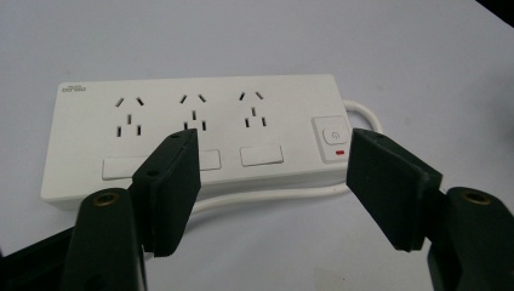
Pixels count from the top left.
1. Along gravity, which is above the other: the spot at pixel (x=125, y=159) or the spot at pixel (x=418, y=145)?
the spot at pixel (x=125, y=159)
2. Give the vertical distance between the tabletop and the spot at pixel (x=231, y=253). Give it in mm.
0 millimetres
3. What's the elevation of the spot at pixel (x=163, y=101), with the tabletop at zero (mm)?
22 millimetres
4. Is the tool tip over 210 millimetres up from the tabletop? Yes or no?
no
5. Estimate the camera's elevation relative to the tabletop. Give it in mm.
190 millimetres
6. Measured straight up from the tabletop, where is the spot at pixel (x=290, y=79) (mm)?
24 millimetres
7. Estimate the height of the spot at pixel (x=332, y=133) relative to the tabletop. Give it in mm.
26 millimetres
